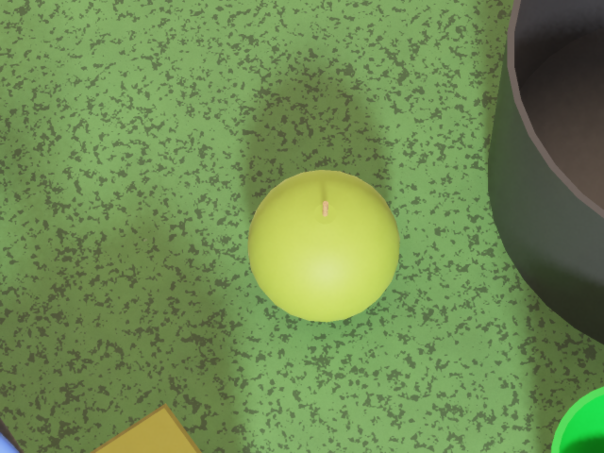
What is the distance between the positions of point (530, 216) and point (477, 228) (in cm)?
6.6

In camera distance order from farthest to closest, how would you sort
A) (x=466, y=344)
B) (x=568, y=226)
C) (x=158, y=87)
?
(x=158, y=87) > (x=466, y=344) > (x=568, y=226)

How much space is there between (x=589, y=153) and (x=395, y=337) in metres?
0.14

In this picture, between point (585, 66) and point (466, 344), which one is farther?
point (585, 66)

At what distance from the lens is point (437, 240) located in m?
0.89

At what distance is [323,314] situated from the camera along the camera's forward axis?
835mm

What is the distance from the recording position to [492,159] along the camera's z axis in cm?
87.6

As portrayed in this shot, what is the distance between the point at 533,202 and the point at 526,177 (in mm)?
12

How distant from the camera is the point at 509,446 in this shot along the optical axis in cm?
84.2

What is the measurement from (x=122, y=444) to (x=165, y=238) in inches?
6.65

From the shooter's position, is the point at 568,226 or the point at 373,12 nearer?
the point at 568,226

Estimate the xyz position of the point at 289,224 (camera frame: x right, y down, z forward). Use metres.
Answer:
(-0.006, -0.001, 0.823)

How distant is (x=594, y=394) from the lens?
2.453ft

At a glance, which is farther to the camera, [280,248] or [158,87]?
[158,87]

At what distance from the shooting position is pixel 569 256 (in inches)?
32.12

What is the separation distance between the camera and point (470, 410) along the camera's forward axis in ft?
2.79

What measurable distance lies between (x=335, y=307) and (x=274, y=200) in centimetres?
5.5

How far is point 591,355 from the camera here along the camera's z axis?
0.86 m

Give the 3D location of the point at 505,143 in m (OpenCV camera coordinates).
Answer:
(0.091, -0.037, 0.829)

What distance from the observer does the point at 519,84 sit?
914 mm

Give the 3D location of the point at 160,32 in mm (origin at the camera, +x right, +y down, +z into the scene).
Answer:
(-71, -98, 939)

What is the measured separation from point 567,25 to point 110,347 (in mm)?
274

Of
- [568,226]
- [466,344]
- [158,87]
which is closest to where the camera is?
[568,226]
